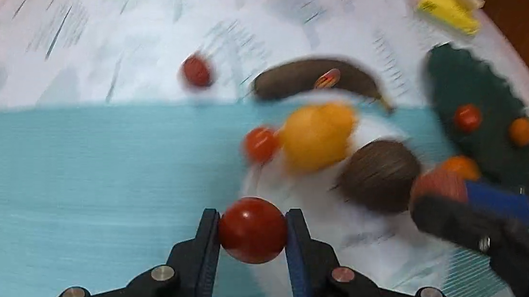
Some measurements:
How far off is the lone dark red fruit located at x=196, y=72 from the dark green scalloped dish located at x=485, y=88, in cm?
I'd say 42.1 cm.
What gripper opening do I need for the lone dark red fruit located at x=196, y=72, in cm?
Maybe 2.7 cm.
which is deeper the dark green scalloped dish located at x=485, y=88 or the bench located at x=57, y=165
Probably the dark green scalloped dish.
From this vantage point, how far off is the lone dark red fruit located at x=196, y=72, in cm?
About 25.6 cm.
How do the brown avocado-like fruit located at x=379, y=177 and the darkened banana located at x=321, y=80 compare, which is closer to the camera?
It looks like the brown avocado-like fruit is nearer.
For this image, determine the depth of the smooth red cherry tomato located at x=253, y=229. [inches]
Somewhere near 4.2 in.
